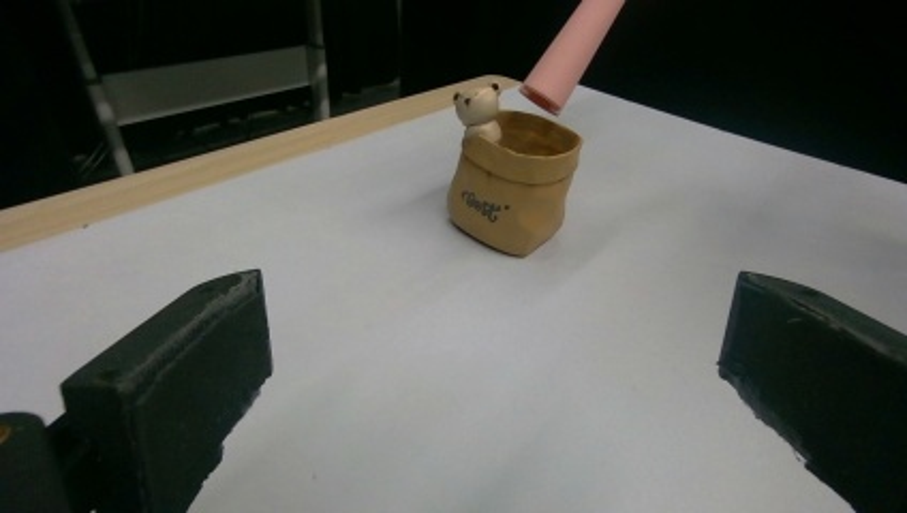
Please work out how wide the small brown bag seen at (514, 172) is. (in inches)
about 2.9 in
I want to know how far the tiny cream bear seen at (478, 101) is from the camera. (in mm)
about 288 mm
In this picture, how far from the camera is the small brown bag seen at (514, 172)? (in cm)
about 28.8 cm
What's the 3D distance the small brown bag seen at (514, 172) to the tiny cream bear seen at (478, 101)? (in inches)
about 1.9 in
